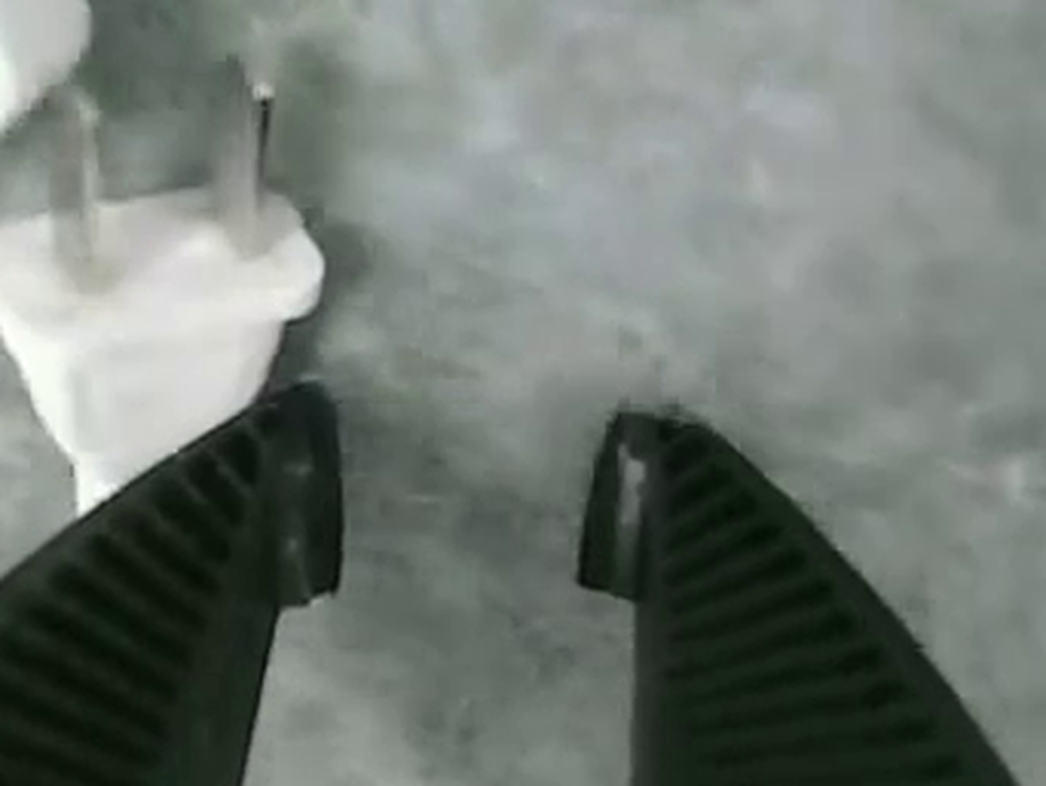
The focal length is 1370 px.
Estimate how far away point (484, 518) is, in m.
0.127
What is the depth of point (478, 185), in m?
0.112
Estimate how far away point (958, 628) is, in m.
0.132
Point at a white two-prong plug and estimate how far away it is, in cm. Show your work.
Location: (139, 313)
Edges: (0, 337), (292, 205)
Size in the image = sqrt((292 - 0)^2 + (337 - 205)^2) = 320 px
Physical size: about 2.6 cm
Depth = focal length * physical size / size in the image = 1370 * 2.6 / 320 = 11.1 cm
